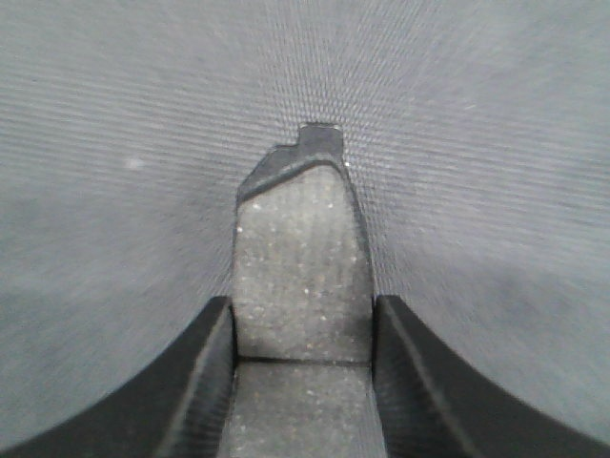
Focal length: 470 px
What depth would a depth sensor at the camera report for the spot at [330, 121], in cm?
15.9 centimeters
What depth would a depth sensor at the camera report for the spot at [120, 315], in cm?
16.5 centimeters
What depth would a depth sensor at the camera report for the spot at [263, 143], in cm?
16.0 centimeters
What depth would a depth sensor at the camera report for the spot at [525, 371], in cm?
16.8 centimeters
What depth would a depth sensor at the camera report for the spot at [252, 276], in cm?
11.2 centimeters
